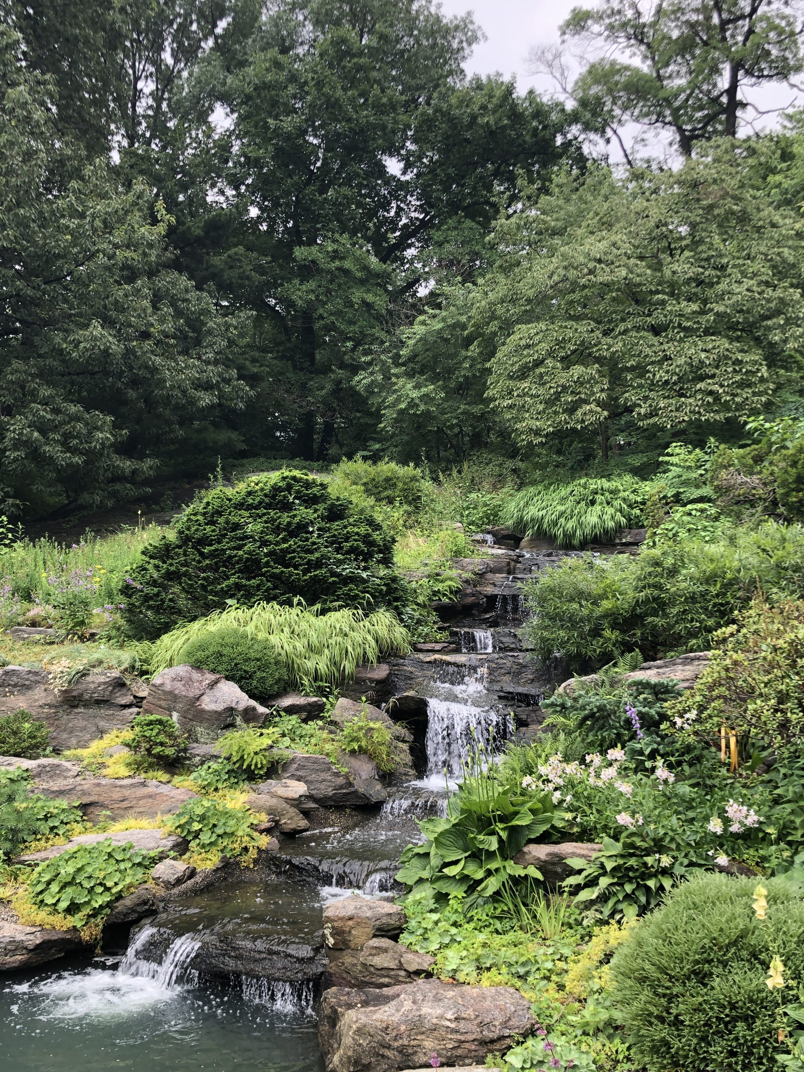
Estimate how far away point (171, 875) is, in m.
5.37
